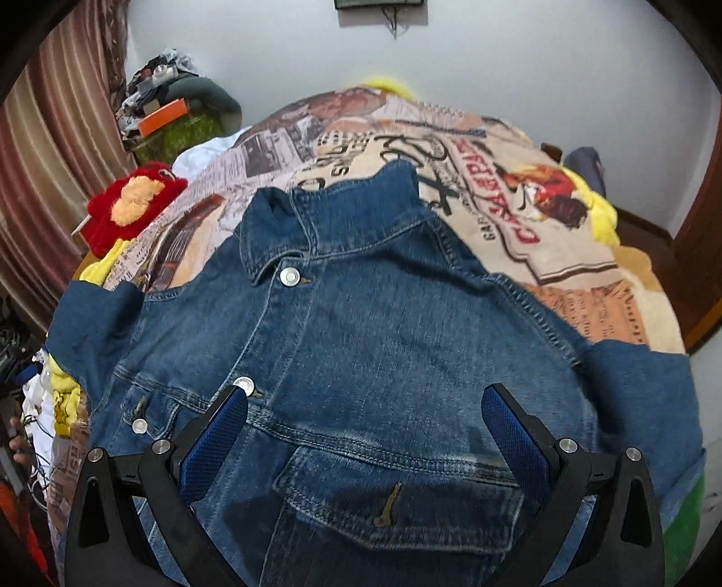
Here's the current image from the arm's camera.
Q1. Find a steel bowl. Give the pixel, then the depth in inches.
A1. No steel bowl visible.

